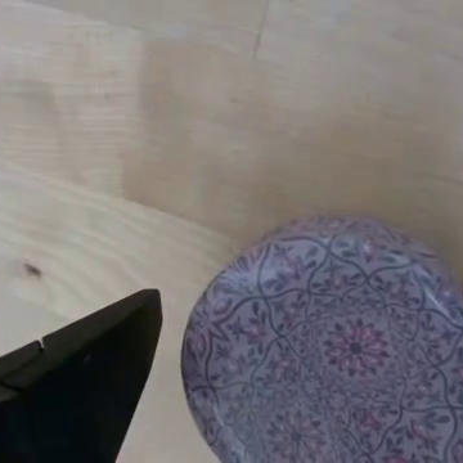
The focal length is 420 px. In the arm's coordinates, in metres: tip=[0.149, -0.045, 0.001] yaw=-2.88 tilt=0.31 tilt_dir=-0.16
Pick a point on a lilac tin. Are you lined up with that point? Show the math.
Lilac tin: pixel (340, 340)
Where the gripper would land: (310, 304)
Error right in the image ≈ 0.011 m
Error up in the image ≈ 0.005 m (measured parallel to the ground, though from here the point appears below the landing spot)
Image right, in the arm's axes = (cos(yaw), sin(yaw)) = (cos(-2.88), sin(-2.88)) = (-0.966, -0.259)
Image up, in the arm's axes = (-sin(yaw), cos(yaw)) = (0.259, -0.966)
Move = error right × image right + error up × image up = 0.011 × (-0.966, -0.259) + 0.005 × (0.259, -0.966) = (-0.009, -0.008) m
New position = tip + move = (0.149, -0.045) + (-0.009, -0.008) = (0.140, -0.053) m
Distance to move = √((-0.009)² + (-0.008)²) = 0.012 m
Lined up (within 0.02 m)? 0.012 < 0.02, so yes
